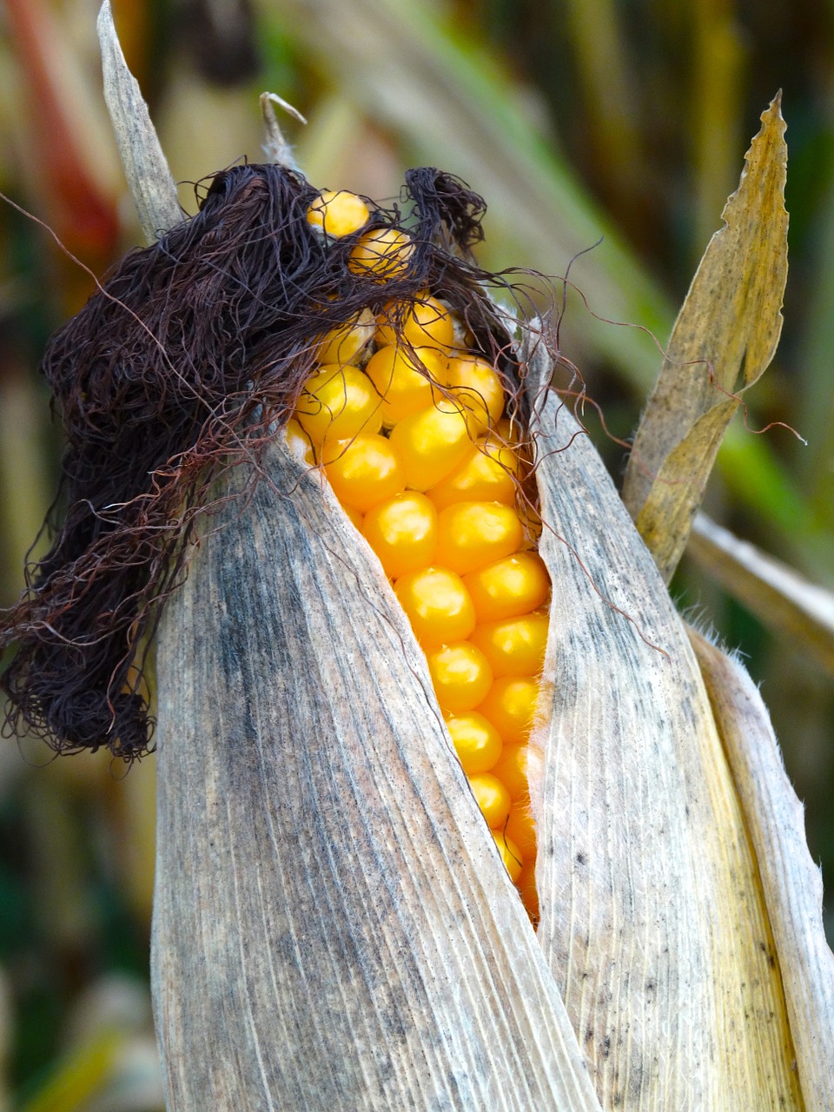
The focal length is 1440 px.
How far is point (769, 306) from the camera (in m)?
0.150
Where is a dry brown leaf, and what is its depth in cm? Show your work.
Location: (713, 352)
Edges: (663, 575), (779, 95)
Apparent size = sqrt((779 - 663)^2 + (575 - 95)^2) = 494 px
Physical size ≈ 5.3 cm
Distance = focal length * physical size / apparent size = 1440 * 5.3 / 494 = 15.4 cm
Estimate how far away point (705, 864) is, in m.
0.143
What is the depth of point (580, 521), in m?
0.146
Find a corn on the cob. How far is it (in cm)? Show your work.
Location: (440, 514)
Edges: (346, 197), (535, 914)
Apparent size = sqrt((535 - 346)^2 + (914 - 197)^2) = 741 px
Physical size ≈ 7.5 cm
Distance = focal length * physical size / apparent size = 1440 * 7.5 / 741 = 14.6 cm
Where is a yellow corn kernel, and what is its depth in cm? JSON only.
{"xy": [480, 477], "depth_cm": 14.6}
